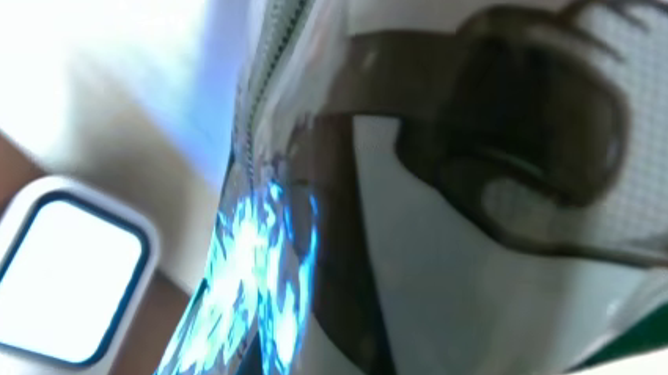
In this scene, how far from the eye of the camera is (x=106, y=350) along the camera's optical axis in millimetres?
273

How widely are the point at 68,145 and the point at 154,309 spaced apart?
139mm

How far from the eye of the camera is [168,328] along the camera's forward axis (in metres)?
0.39

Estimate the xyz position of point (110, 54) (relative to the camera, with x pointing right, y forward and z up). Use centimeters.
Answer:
(-12.5, 27.6, 7.5)

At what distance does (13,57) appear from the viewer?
0.972 feet

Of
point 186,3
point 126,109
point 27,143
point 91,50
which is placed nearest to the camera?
point 186,3

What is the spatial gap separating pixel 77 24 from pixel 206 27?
8.0cm

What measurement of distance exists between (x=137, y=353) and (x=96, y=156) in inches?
5.74

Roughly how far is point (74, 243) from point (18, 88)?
0.12m

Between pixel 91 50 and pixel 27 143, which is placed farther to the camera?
pixel 27 143

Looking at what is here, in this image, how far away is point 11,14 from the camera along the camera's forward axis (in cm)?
27.6

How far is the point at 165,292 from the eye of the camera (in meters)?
0.40

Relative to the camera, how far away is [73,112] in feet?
1.02

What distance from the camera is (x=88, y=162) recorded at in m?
0.34

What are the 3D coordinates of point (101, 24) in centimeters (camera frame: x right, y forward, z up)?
(-12.5, 26.4, 8.8)

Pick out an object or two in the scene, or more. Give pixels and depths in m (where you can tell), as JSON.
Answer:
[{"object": "thin green-and-white bag", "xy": [477, 217]}, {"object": "white scanner", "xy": [63, 294], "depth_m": 0.261}]

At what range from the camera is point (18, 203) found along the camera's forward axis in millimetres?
249
